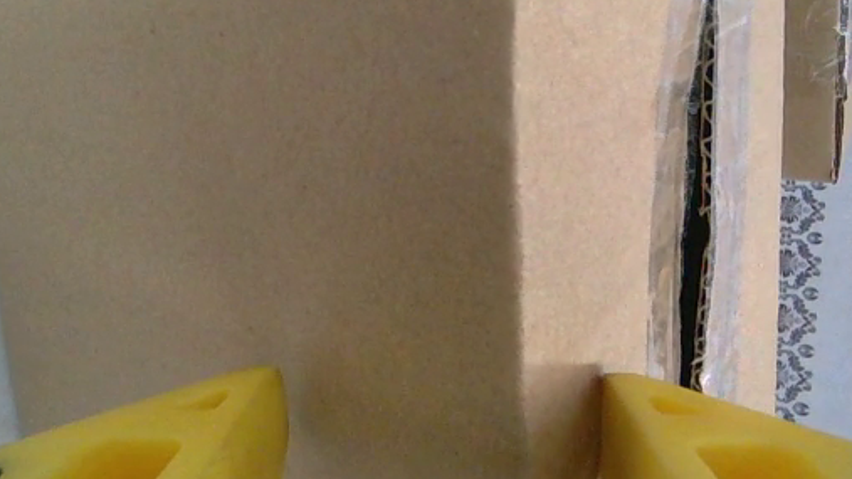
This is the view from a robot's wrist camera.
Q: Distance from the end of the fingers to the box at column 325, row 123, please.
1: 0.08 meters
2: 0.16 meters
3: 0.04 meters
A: 3
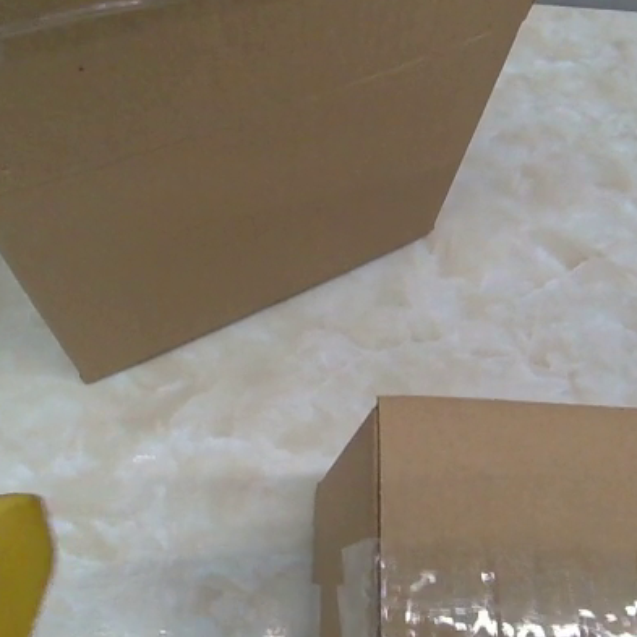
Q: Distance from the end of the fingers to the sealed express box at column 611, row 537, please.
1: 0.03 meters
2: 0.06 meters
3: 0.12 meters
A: 3
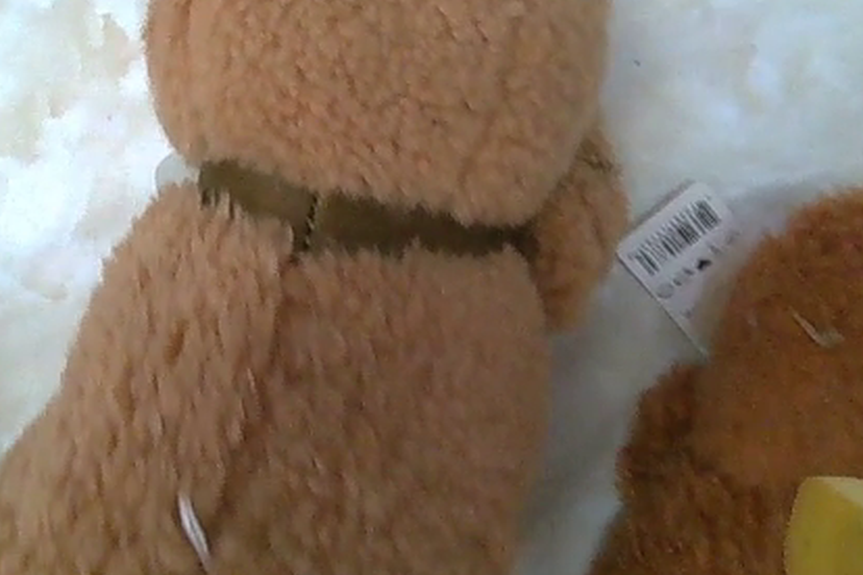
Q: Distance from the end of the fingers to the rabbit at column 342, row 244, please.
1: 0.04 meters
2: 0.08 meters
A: 2
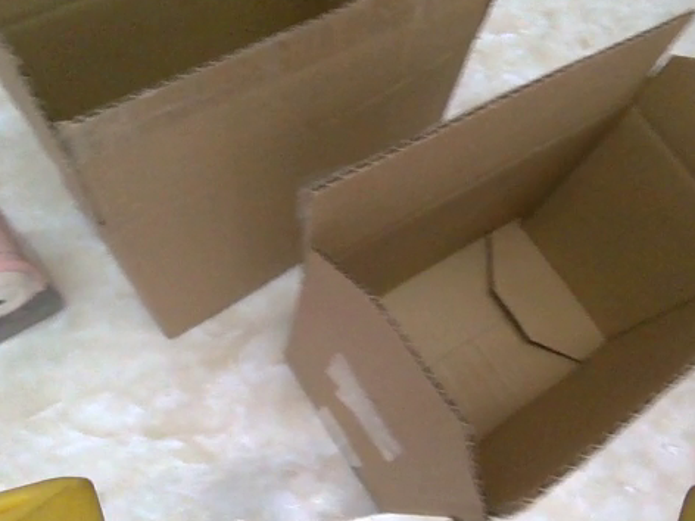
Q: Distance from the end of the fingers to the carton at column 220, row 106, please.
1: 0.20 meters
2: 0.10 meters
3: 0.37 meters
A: 1
